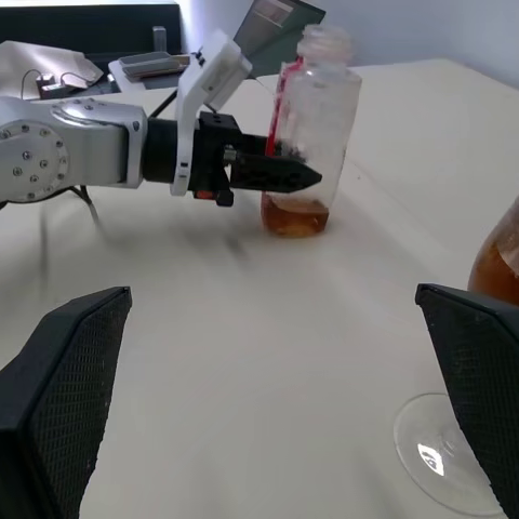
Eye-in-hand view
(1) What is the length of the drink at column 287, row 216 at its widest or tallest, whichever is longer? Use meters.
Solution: ~0.057 meters
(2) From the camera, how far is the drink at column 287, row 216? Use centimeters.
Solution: ~36.5 centimeters
